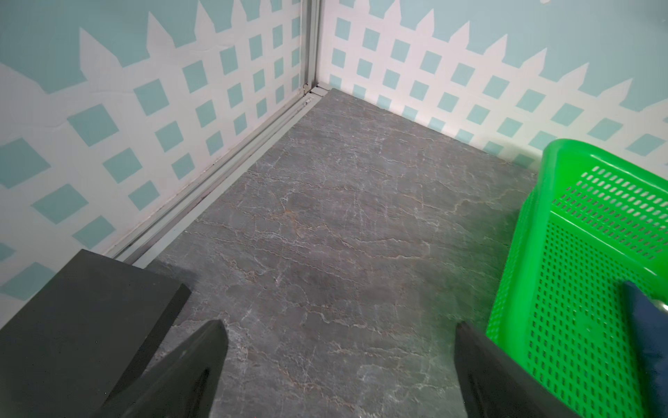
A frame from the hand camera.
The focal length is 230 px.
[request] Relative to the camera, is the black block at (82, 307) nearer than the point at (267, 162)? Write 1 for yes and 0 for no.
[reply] 1
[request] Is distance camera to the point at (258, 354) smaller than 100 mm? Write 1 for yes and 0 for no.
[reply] 0
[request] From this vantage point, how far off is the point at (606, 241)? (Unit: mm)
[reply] Around 341 mm.
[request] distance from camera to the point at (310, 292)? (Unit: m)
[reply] The depth is 0.246 m.
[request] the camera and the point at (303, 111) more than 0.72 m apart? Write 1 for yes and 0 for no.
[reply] 0
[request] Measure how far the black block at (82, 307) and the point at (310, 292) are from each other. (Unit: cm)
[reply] Just about 18.5 cm.
